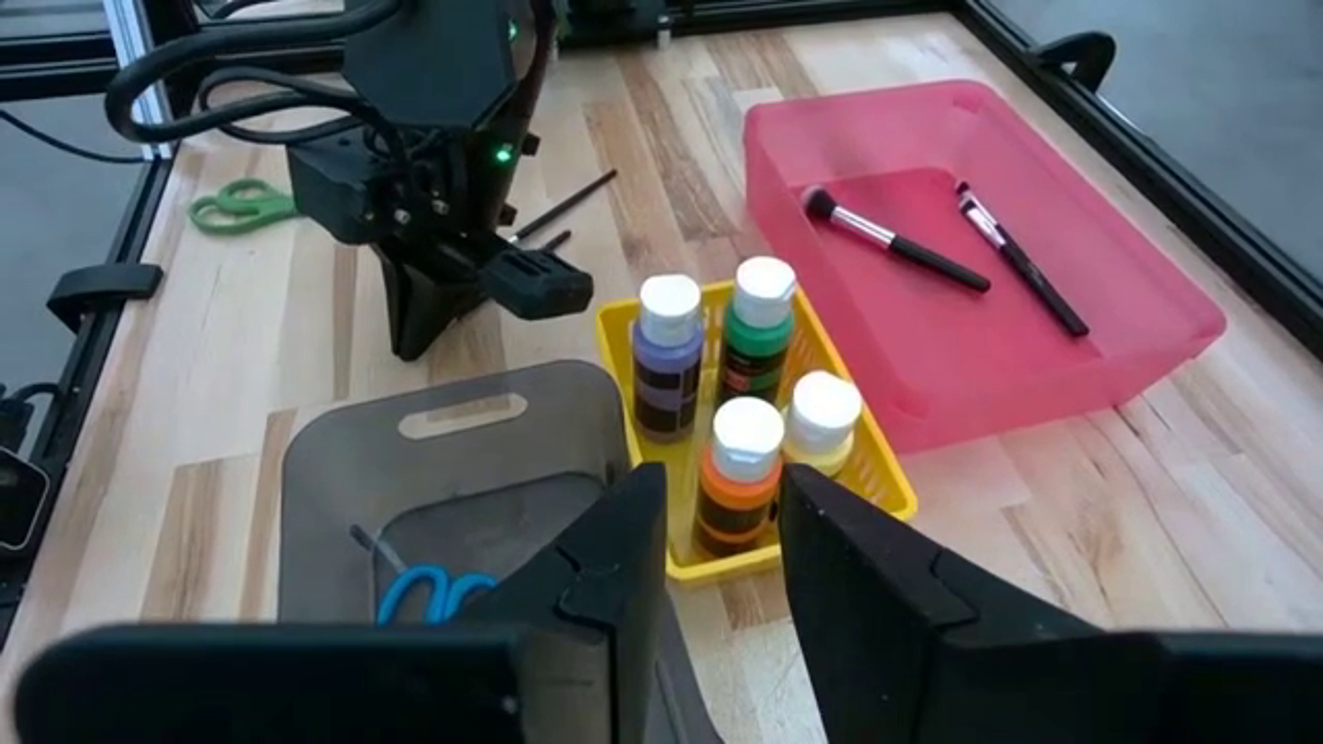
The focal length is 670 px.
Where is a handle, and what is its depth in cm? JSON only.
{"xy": [906, 249], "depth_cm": 45.4}
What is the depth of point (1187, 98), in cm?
235.1
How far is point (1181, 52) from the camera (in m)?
2.55
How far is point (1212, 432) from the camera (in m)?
0.38
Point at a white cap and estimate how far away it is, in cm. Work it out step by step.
Location: (747, 424)
Edge pixels: (749, 397), (749, 482)
Apparent size = 482 − 397 = 85 px
Actual size ≈ 3.3 cm
Distance from the camera = focal length × actual size / apparent size = 670 × 3.3 / 85 = 26.0 cm
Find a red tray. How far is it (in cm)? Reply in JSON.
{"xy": [972, 370], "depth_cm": 40.7}
